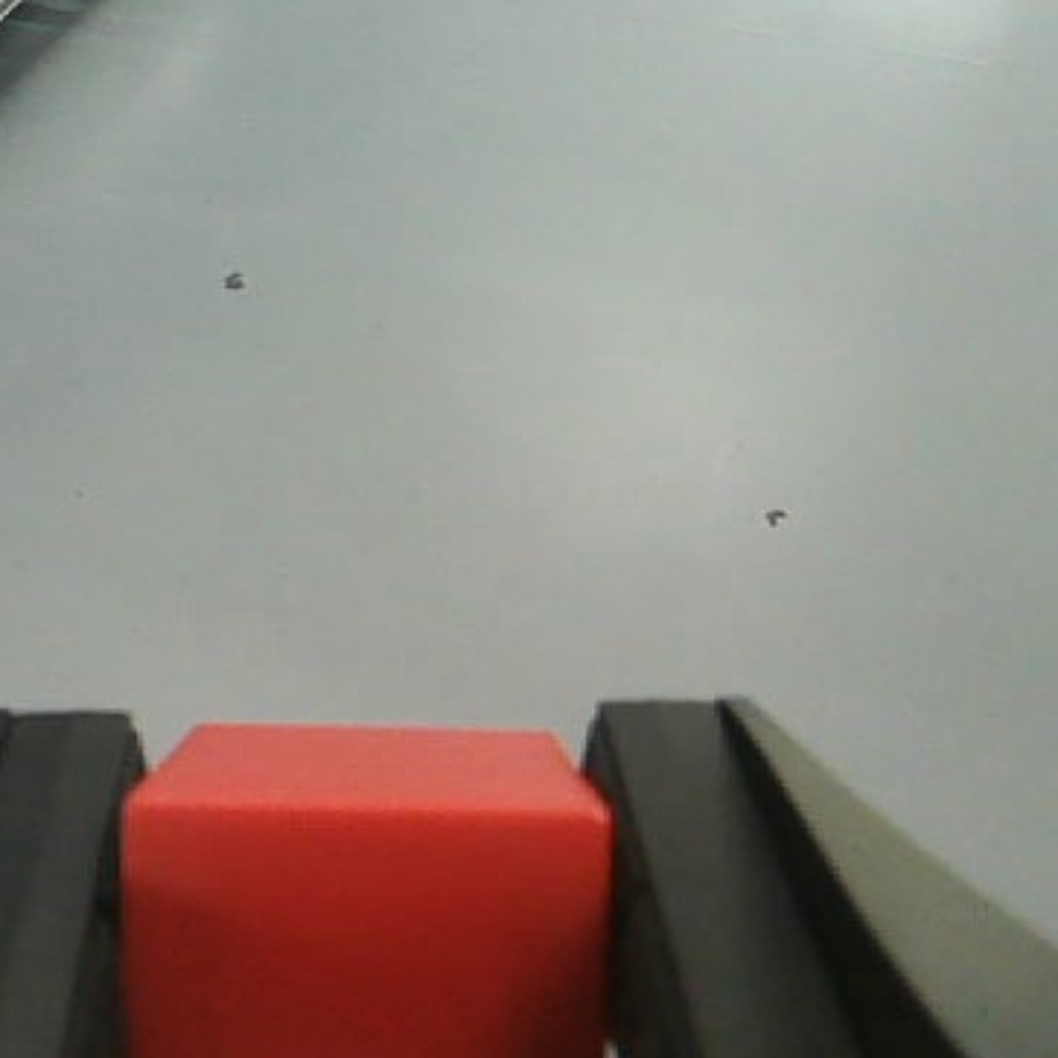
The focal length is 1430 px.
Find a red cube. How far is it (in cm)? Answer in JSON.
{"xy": [368, 910], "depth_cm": 10.5}
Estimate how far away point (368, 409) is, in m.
1.619
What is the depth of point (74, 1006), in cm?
8.8
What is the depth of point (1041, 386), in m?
1.548
